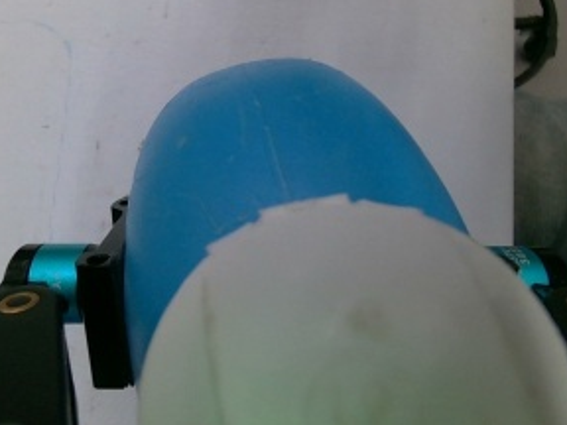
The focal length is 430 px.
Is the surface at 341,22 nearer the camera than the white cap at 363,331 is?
No
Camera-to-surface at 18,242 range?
Around 10.6 inches
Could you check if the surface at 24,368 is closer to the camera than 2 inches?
No
